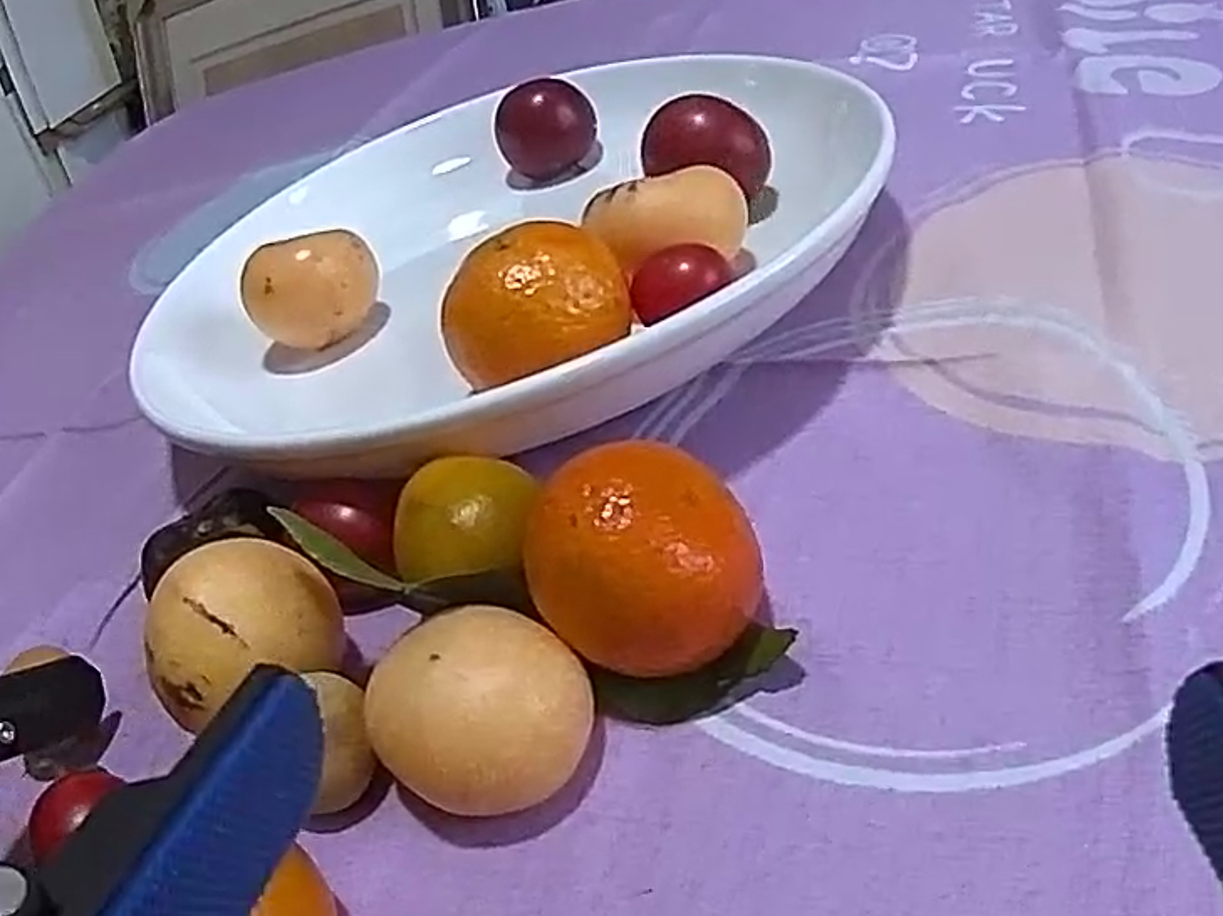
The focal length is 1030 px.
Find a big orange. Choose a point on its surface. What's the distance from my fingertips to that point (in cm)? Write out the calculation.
Where the fingertips would meet: at (751, 670), depth ~ 12.9 cm
Big orange: at (643, 561), depth ~ 18.4 cm
Ahead = object depth - fingertip depth = 18.4 - 12.9 = 5.5 cm
Right of the fingertips ~ -1.9 cm
Down from the fingertips ~ -0.5 cm
Straight-line distance = sqrt(ahead**2 + right**2 + down**2) = sqrt(5.5**2 + (-1.9)**2 + (-0.5)**2) = 5.8 cm
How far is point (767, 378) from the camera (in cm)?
28.0
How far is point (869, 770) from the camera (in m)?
0.177
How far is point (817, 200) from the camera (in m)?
0.320
